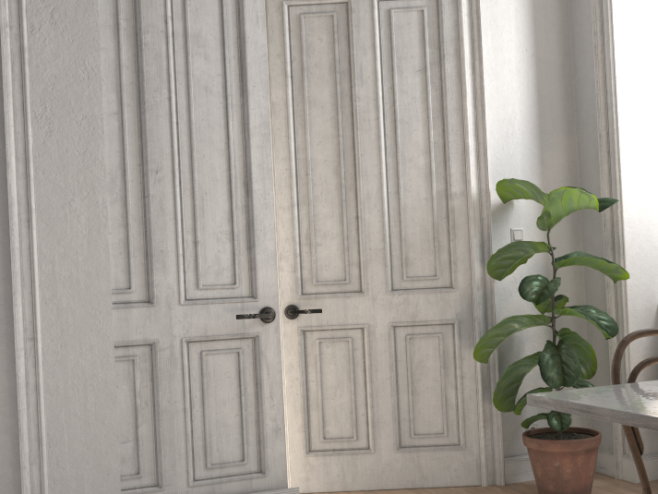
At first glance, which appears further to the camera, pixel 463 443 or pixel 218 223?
pixel 463 443

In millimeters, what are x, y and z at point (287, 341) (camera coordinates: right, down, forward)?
(-225, 511, 4438)

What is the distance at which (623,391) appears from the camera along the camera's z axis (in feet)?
6.92

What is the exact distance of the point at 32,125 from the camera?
3711mm

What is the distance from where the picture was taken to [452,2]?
4472 millimetres

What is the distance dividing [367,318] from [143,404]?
1.27 m

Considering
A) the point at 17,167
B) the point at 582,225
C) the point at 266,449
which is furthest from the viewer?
the point at 582,225

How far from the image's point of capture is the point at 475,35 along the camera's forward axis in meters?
4.45

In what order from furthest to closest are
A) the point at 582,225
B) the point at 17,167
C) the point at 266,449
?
the point at 582,225 → the point at 266,449 → the point at 17,167

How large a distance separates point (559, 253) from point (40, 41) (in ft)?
9.40

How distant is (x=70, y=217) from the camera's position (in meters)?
3.73

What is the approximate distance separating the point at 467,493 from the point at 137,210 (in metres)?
2.19

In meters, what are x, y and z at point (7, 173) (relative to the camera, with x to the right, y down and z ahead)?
(-1.38, -0.31, 3.61)

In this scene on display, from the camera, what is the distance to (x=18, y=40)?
12.2 ft

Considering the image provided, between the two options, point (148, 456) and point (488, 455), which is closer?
point (148, 456)

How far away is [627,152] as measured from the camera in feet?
14.2

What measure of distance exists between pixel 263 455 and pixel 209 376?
1.55 ft

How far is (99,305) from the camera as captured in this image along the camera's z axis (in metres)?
3.75

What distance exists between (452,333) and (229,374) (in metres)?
1.24

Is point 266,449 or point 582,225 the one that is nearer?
point 266,449

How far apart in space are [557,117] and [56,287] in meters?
2.82

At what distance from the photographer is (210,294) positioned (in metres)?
3.95

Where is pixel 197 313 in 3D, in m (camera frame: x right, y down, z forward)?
(-0.62, 0.32, 3.90)
